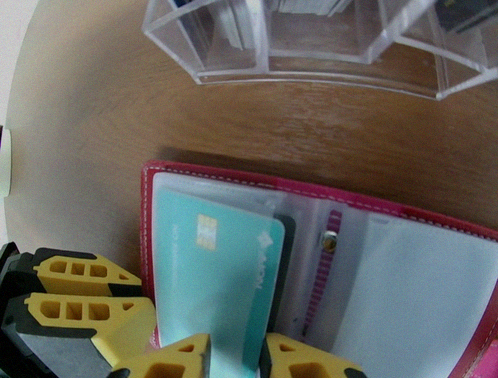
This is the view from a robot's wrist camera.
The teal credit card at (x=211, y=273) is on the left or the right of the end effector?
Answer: left
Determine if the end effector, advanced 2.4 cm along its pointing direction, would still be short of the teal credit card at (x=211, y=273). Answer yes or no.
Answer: No.
